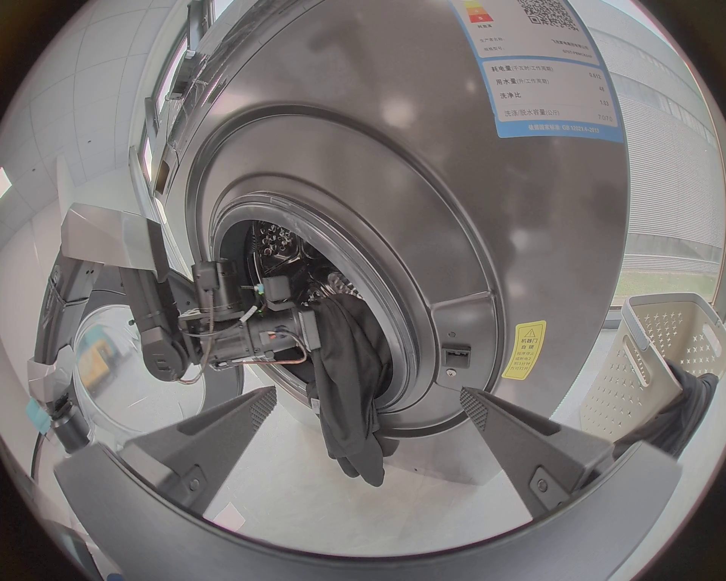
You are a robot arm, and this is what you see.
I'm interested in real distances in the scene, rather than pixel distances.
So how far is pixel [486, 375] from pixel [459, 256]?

100 millimeters

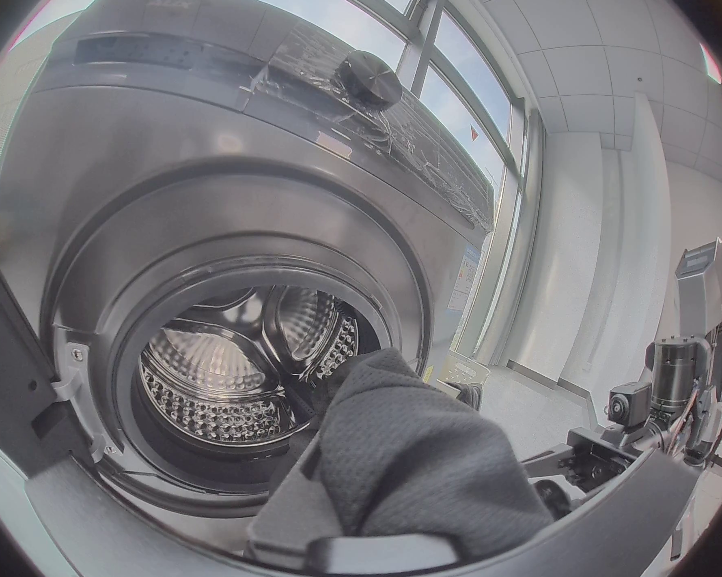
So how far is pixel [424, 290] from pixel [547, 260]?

2386 millimeters

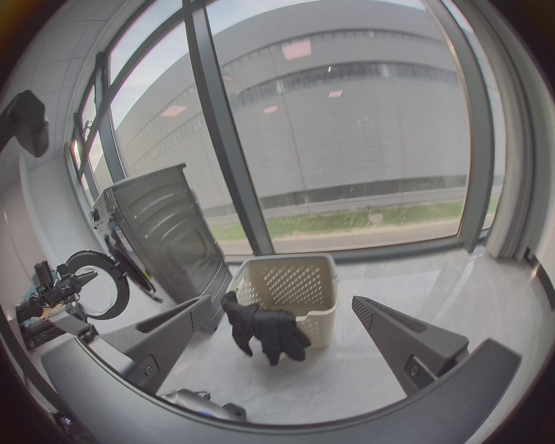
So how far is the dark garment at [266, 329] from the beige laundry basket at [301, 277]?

296 millimeters

